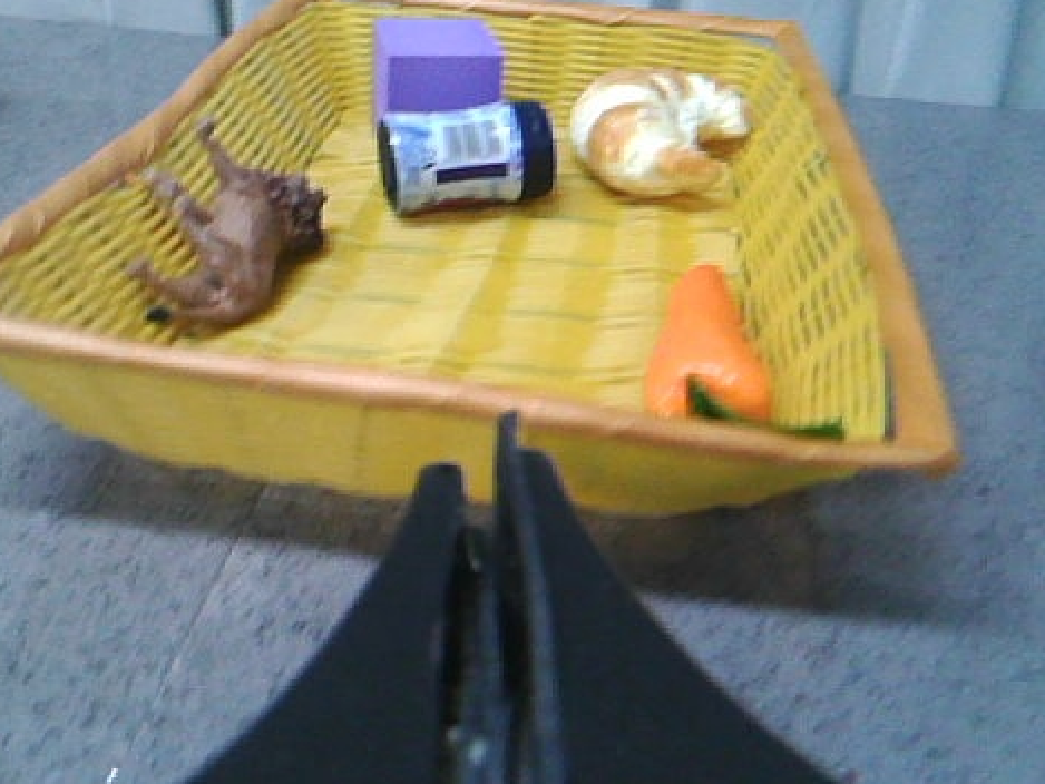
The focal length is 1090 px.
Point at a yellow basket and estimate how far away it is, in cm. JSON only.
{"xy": [422, 326], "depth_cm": 43.4}
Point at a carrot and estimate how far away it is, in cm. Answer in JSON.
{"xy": [705, 346], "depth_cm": 35.5}
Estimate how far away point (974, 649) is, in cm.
31.5
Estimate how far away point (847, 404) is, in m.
0.335
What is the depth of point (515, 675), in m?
0.090
